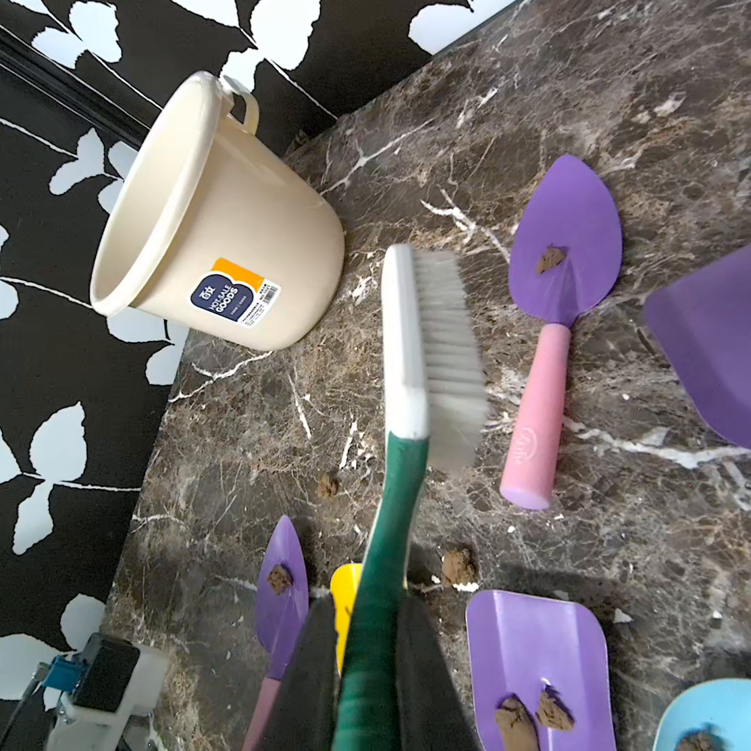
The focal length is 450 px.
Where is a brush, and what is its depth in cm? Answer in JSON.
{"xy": [433, 381], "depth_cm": 12.7}
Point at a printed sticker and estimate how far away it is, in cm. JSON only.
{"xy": [231, 293], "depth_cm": 39.7}
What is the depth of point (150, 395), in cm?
73.7
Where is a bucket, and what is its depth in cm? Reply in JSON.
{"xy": [222, 246], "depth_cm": 36.8}
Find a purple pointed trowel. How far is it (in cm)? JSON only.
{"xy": [564, 263], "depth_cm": 29.2}
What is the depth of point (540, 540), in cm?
25.5
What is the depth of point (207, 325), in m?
0.426
